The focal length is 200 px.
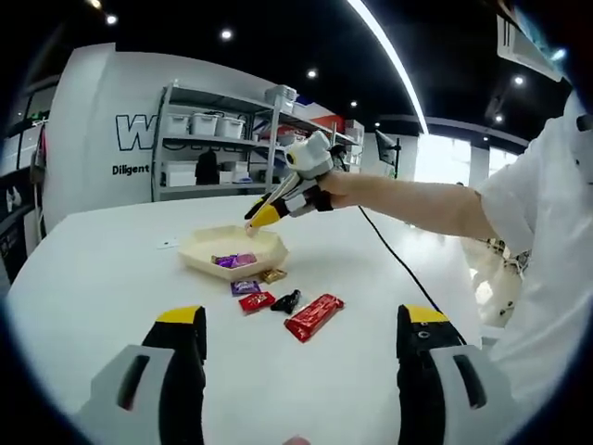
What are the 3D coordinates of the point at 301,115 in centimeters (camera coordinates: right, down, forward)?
(1.6, -185.1, 302.8)

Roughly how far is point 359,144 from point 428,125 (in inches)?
87.05

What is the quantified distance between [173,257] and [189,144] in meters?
2.512

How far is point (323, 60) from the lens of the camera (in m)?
2.378

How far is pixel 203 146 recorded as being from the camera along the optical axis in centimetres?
236.9

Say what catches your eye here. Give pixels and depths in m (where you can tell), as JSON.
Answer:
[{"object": "small purple candy", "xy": [245, 287], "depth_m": 0.265}, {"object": "long red bar", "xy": [313, 318], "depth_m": 0.214}, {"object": "tray", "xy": [206, 266], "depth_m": 0.278}, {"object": "gold candy", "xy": [271, 275], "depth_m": 0.312}, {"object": "black candy", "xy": [286, 300], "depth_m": 0.246}, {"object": "white table", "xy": [83, 278]}]

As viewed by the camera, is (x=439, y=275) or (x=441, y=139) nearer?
(x=439, y=275)

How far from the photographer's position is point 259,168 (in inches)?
118.81

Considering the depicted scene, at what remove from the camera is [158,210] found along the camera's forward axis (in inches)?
25.13

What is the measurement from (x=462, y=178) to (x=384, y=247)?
5414mm

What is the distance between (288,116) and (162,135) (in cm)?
191.5

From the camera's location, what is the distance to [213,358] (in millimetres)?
146

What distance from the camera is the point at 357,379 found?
0.138 metres

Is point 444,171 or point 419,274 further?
point 444,171

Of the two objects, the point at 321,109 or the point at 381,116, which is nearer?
the point at 321,109

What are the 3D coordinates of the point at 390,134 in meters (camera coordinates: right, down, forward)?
(2.591, -2.526, 4.815)

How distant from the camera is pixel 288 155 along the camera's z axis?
0.338 meters

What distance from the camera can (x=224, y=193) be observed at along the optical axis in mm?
2727
